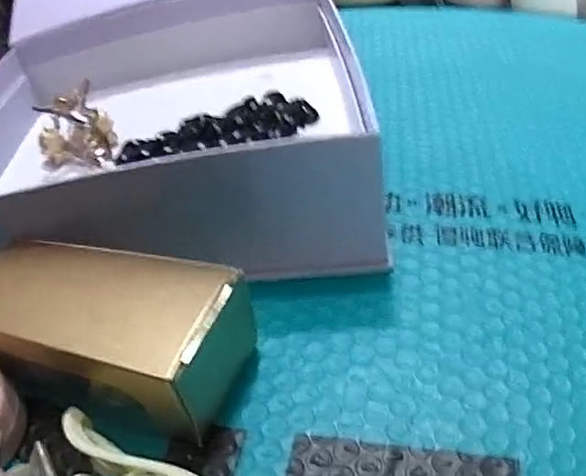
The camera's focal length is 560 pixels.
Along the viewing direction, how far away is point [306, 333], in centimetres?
19.5cm

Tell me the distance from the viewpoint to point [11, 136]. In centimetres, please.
34.2cm

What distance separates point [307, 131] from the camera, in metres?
0.296m

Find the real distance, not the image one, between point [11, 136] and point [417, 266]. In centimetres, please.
27.6cm

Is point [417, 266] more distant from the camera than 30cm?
no

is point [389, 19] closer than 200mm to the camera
no

